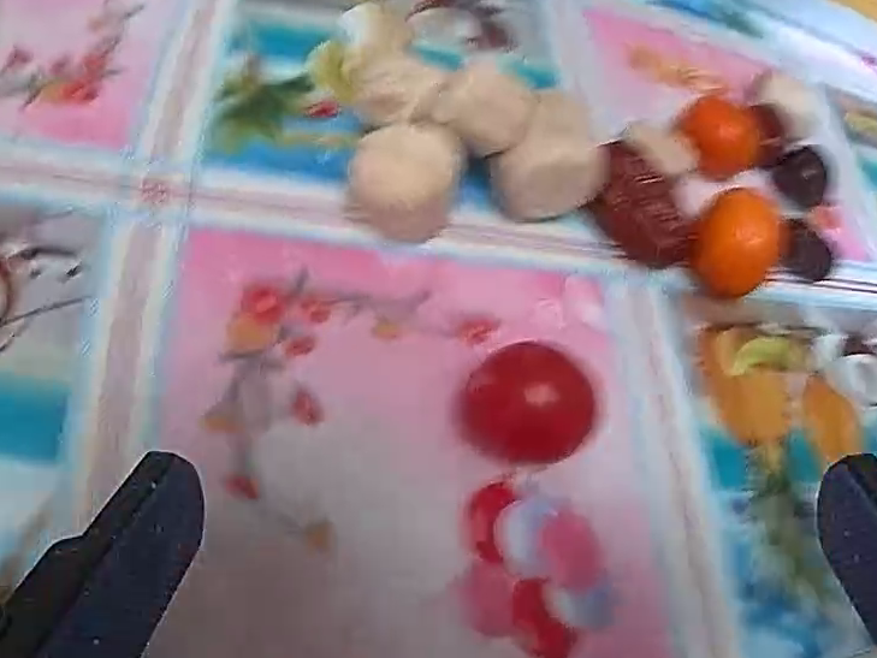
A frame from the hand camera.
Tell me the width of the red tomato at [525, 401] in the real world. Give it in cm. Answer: A grasp on the red tomato at [525, 401] requires a jaw opening of about 3.2 cm.
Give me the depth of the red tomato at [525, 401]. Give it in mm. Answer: The red tomato at [525, 401] appears at a camera distance of 163 mm.
